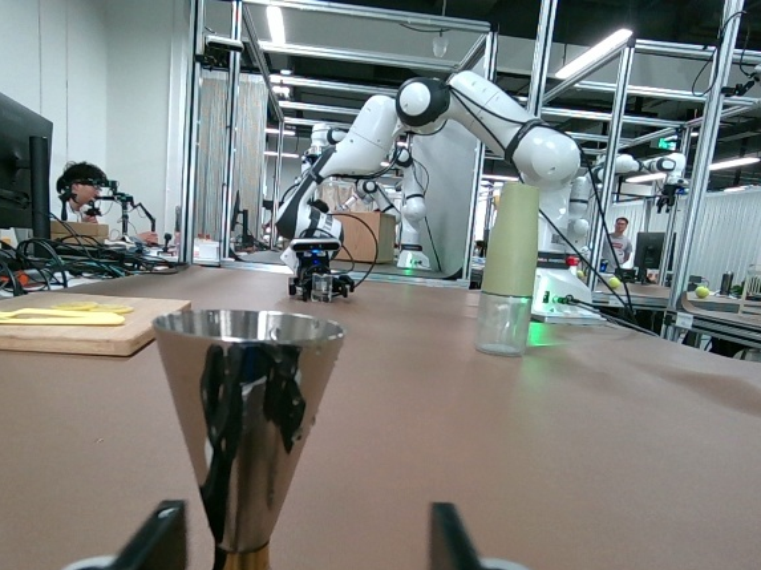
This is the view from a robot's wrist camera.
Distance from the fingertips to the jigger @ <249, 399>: 2.8 inches.
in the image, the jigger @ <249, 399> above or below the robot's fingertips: Above.
